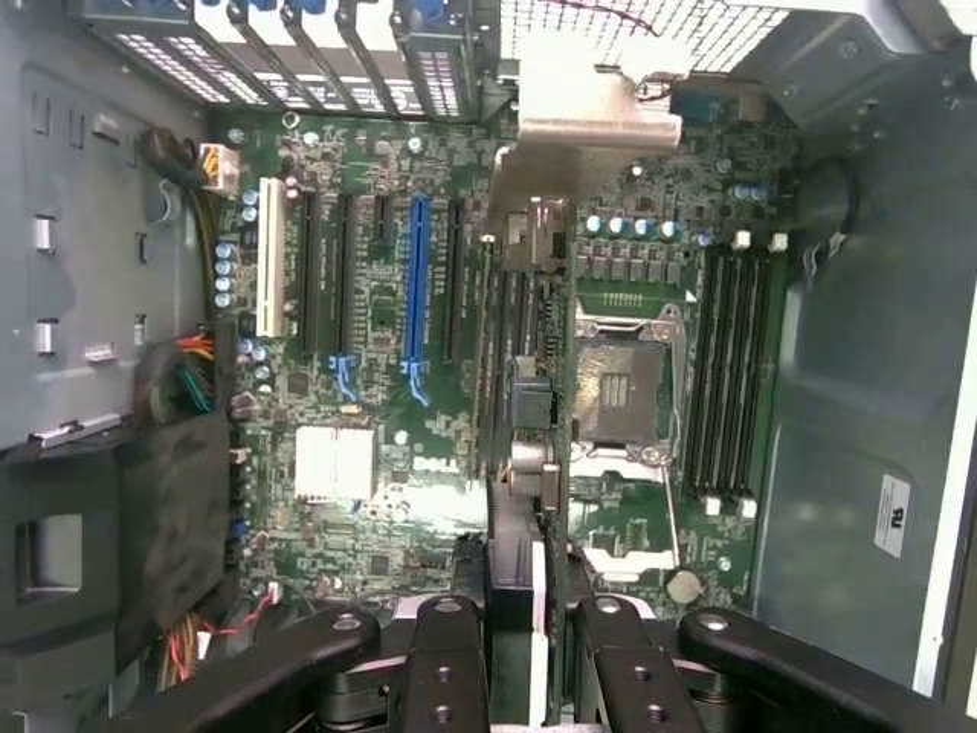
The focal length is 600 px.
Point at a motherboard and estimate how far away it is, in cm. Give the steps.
Location: (364, 290)
Opposite edges: (239, 361), (773, 358)
Span in the image = sqrt((773 - 239)^2 + (361 - 358)^2) = 534 px
True span: about 30.2 cm
Distance = focal length * true span / span in the image = 600 * 30.2 / 534 = 33.9 cm
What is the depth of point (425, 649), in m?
0.09
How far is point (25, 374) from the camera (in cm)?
21.6
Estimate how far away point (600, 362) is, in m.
0.34
